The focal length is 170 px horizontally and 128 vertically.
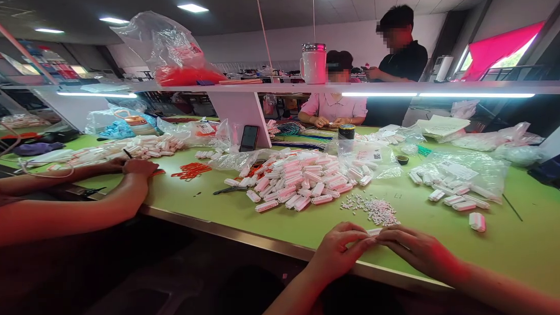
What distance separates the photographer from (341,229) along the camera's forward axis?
30.1 centimetres

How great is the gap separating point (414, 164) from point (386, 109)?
171.7 cm

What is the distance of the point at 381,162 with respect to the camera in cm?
54.5

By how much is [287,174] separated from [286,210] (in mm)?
130

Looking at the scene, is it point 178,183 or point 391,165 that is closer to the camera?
point 391,165

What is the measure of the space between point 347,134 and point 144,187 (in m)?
0.703

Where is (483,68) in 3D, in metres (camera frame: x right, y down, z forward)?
(4.141, -2.448, 2.477)

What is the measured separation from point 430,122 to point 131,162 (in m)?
1.341

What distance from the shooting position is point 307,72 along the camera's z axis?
538 mm

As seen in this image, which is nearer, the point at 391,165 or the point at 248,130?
the point at 391,165

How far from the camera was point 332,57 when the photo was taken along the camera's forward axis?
87.7 cm

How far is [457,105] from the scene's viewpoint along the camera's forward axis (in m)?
0.618

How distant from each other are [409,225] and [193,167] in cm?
76.1

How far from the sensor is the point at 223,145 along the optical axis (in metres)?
0.882

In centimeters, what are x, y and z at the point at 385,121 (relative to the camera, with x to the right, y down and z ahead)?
(135.8, -61.9, 189.9)

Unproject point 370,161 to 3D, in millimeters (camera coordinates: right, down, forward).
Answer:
(331, 20, 557)

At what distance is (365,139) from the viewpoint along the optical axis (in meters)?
0.723

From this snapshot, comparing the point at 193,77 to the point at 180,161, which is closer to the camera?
the point at 193,77

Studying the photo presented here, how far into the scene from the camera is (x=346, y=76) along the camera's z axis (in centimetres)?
97.1

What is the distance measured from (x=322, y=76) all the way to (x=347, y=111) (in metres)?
0.669

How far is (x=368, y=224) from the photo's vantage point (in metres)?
0.359
